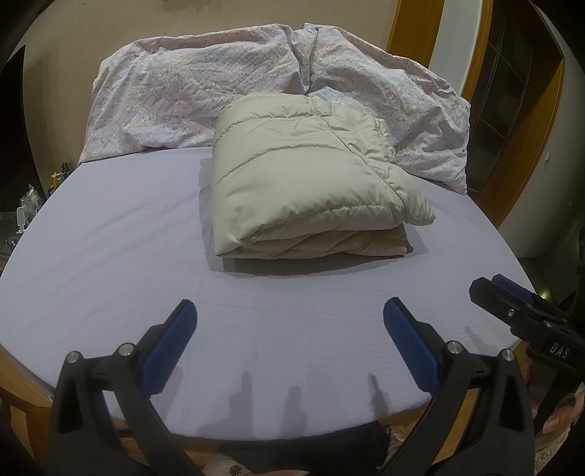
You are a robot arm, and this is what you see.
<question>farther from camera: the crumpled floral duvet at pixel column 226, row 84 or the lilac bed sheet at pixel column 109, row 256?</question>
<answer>I'd go with the crumpled floral duvet.</answer>
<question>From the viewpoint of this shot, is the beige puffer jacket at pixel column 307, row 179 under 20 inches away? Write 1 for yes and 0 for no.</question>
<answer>1</answer>
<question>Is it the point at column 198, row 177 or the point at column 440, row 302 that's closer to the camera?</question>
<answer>The point at column 440, row 302, I think.</answer>
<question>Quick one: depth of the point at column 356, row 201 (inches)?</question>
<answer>The depth is 8.6 inches.</answer>
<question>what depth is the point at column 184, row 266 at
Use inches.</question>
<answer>I'd say 9.2 inches.</answer>
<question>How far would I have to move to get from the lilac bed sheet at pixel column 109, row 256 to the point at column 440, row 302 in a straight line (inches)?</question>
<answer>Somewhere around 17.6 inches.</answer>
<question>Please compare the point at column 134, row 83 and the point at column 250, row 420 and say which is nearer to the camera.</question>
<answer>It looks like the point at column 250, row 420 is nearer.</answer>
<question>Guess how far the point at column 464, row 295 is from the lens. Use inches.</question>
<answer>It's about 10.8 inches away.</answer>
